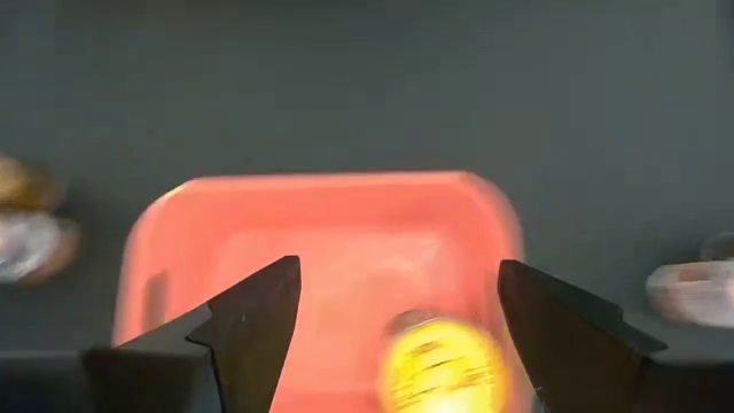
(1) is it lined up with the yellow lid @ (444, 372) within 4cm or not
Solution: No
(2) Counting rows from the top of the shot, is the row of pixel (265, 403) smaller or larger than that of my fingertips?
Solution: Larger
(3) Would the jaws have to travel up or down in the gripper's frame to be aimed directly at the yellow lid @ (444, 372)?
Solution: Down
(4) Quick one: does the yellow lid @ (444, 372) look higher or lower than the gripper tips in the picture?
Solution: Lower
